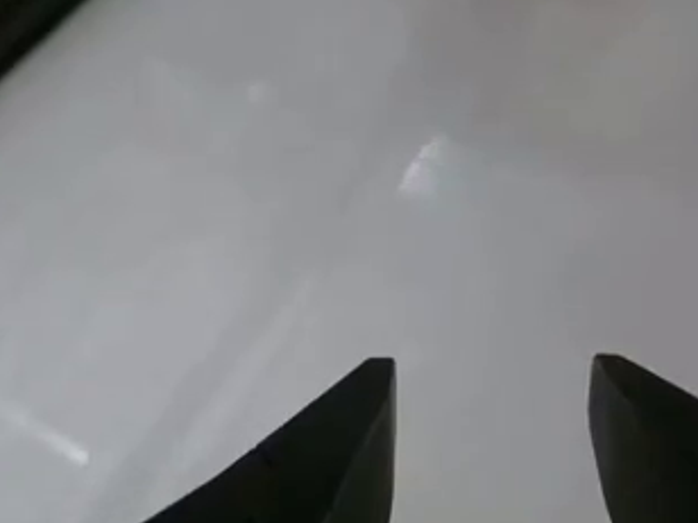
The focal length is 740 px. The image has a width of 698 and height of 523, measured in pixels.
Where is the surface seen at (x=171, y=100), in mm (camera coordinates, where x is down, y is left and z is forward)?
(-74, 81, 351)

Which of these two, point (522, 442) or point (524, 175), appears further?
point (524, 175)

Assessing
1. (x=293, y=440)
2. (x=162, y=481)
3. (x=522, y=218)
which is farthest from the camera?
(x=522, y=218)

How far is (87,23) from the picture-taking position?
358mm

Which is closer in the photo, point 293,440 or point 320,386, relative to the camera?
point 293,440

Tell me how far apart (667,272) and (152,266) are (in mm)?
249

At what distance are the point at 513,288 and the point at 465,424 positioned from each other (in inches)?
2.74

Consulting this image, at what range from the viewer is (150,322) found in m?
0.315

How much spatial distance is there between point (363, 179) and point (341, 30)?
0.085m

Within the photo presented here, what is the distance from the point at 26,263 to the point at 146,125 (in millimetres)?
80

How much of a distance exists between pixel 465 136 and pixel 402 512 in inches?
7.26

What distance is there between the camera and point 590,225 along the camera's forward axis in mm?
363

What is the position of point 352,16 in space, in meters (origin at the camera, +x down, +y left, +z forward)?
(-0.127, -0.003, 0.384)

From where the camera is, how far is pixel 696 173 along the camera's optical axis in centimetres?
38.5

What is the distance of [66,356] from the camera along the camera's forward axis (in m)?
0.305

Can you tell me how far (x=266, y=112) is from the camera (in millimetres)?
358

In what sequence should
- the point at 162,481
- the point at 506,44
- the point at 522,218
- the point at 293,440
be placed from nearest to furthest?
the point at 293,440, the point at 162,481, the point at 522,218, the point at 506,44

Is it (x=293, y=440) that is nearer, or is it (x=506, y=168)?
(x=293, y=440)

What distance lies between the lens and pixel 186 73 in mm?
357

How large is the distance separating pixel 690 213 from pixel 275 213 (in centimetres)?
21.8

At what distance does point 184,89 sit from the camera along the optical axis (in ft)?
1.162

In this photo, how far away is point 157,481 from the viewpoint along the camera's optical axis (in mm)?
294

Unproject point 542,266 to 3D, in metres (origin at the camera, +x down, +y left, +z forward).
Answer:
(0.002, -0.095, 0.352)
